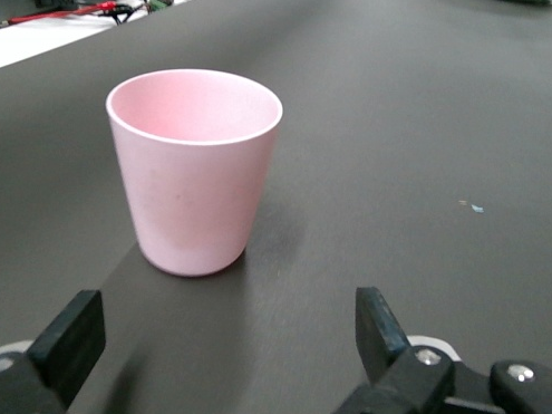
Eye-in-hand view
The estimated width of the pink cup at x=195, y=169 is 7 centimeters.
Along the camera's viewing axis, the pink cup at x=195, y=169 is 17 centimeters out.
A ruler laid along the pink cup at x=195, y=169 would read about 10 centimeters.
